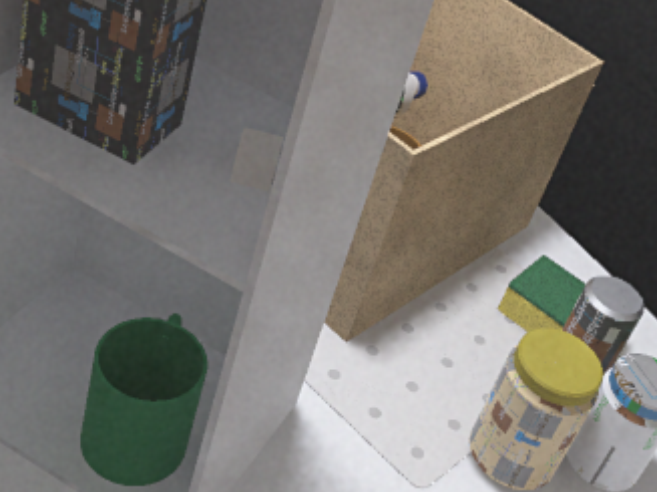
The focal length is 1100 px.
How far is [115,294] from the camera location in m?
0.98

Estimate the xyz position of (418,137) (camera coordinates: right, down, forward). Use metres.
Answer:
(0.104, -0.125, 1.258)

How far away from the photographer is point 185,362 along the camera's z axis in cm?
85.4

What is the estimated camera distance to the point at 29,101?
704mm

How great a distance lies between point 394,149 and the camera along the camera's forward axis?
879 millimetres

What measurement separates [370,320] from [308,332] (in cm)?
18.4

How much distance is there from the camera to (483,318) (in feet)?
3.53

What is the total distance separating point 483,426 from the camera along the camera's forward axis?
0.92 metres

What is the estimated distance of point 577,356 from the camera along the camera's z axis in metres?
0.89

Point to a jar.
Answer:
(627, 422)

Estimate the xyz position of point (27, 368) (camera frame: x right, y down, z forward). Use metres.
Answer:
(-0.241, 0.097, 0.900)

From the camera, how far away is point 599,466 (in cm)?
93.7

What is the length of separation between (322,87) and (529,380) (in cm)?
38.6

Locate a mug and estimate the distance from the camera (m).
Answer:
[133,426], 0.799 m
